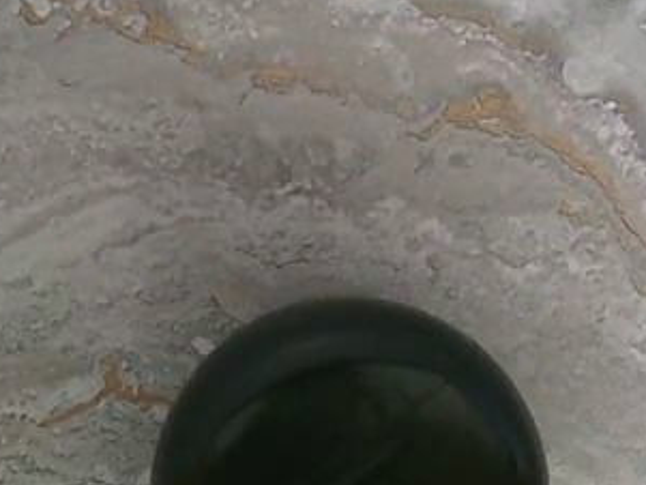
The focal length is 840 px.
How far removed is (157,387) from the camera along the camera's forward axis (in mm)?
116

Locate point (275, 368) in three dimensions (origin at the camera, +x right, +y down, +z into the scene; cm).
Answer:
(-0.6, 1.4, 9.7)

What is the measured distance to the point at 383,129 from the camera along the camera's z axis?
0.391 feet

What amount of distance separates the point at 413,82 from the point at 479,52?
0.010 m

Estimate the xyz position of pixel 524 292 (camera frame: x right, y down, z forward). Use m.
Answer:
(0.028, 0.007, 0.122)

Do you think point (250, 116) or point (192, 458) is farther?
point (250, 116)

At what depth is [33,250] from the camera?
0.114 meters

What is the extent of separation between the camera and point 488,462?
9.9 centimetres

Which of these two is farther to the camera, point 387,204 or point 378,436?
point 387,204

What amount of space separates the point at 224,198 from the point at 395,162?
0.025 metres

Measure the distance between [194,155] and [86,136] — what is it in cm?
1.5

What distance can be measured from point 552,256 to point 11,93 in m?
0.079

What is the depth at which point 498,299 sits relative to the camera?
0.122 m

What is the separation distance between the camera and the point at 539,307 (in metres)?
0.123

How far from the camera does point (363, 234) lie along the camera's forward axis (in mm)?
119

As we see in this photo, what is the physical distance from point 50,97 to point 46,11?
12 millimetres

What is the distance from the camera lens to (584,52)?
0.122 metres

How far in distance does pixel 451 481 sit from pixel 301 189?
0.144ft

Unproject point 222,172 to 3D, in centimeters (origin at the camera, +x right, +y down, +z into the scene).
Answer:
(-1.4, -1.0, 11.6)

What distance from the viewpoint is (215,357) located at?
10.1cm

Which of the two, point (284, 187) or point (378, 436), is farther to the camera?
point (284, 187)
